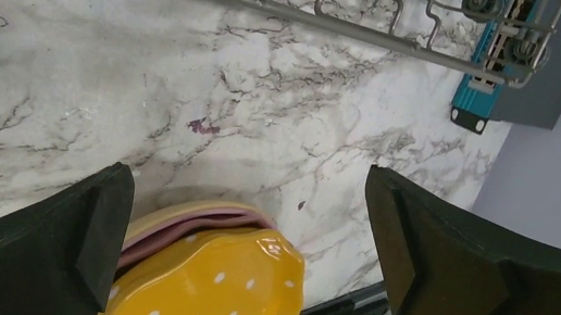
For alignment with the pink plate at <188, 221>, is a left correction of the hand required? yes
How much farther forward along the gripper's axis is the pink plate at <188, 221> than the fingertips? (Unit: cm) 3.5 centimeters
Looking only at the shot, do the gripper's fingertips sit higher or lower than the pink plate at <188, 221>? higher
